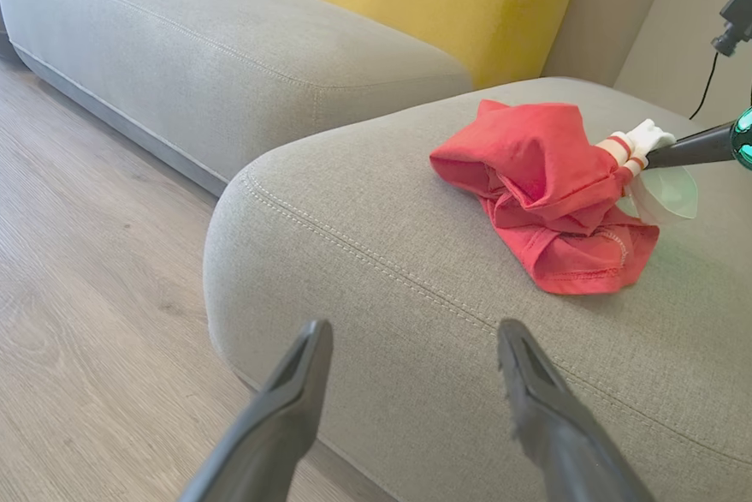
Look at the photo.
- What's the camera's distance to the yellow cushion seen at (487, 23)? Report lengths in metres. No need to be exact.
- ~0.93 metres.
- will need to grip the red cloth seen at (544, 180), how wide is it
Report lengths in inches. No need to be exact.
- ~4 inches.
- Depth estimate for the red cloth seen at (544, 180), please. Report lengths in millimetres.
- ~287 millimetres.
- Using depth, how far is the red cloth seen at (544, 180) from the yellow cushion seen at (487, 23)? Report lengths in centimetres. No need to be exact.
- ~83 centimetres.
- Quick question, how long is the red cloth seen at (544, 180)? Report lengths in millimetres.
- ~186 millimetres.
